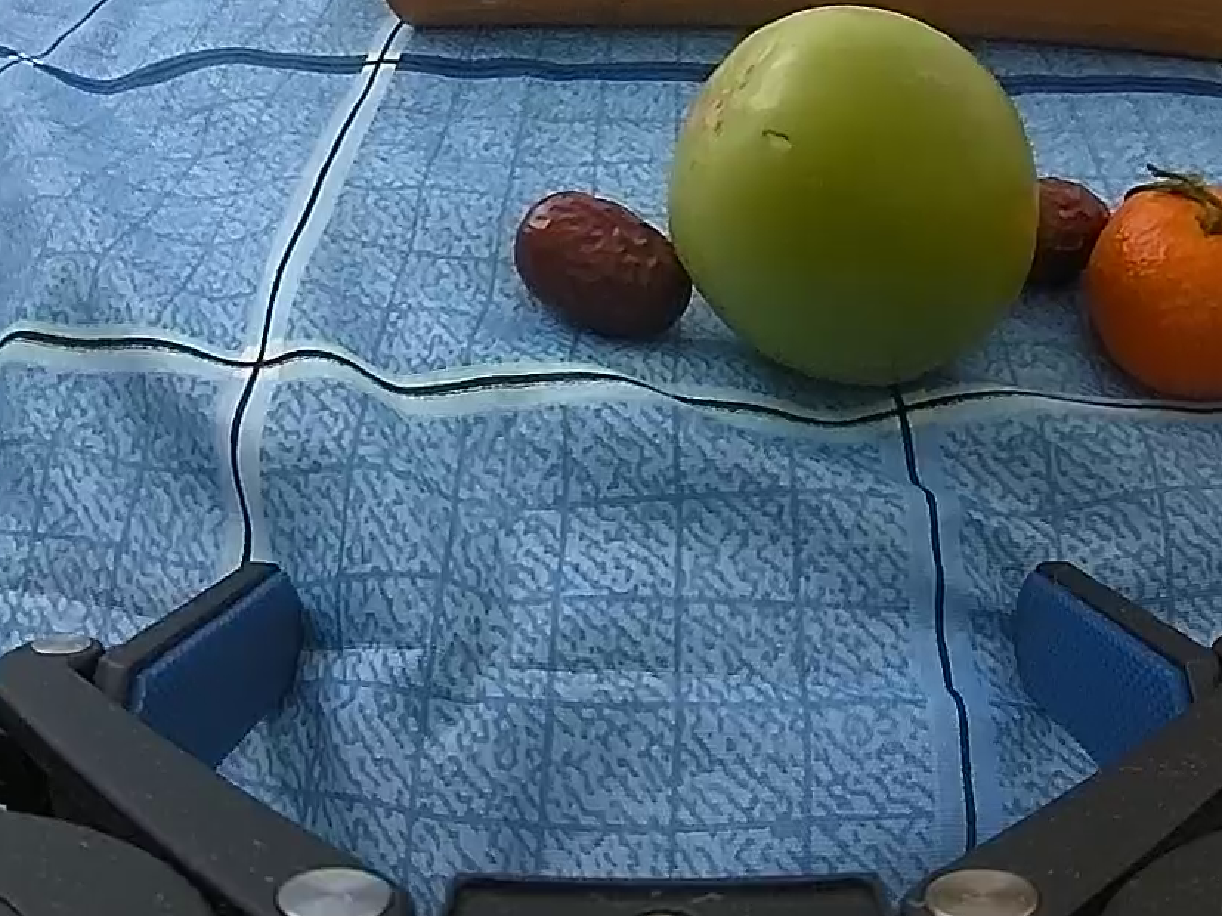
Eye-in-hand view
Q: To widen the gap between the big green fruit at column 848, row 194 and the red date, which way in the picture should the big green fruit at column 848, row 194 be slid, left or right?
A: right
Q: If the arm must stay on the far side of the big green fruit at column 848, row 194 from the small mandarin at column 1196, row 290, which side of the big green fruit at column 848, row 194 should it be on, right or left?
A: left
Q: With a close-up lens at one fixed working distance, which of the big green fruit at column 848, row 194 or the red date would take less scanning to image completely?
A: the red date
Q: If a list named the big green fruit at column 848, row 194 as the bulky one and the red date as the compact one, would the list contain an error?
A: no
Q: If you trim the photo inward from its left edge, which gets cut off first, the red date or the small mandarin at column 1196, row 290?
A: the red date
